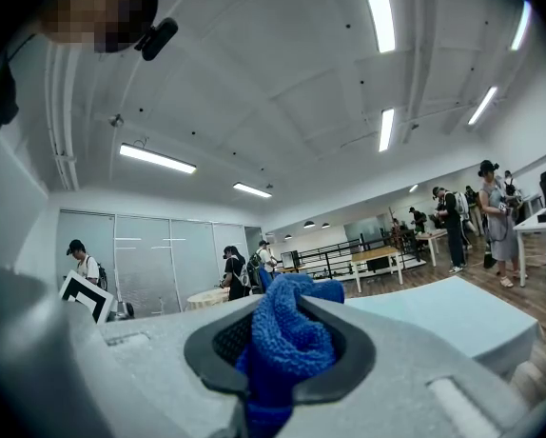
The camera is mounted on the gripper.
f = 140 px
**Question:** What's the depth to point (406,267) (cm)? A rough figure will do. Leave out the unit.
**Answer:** 271

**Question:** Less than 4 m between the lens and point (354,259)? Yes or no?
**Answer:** yes

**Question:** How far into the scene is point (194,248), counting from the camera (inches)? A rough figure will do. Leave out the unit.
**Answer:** 119

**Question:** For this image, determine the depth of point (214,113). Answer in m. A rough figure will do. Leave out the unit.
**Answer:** 2.18

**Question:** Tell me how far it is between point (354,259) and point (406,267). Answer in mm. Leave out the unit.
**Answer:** 1667

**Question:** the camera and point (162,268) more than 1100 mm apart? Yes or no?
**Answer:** yes

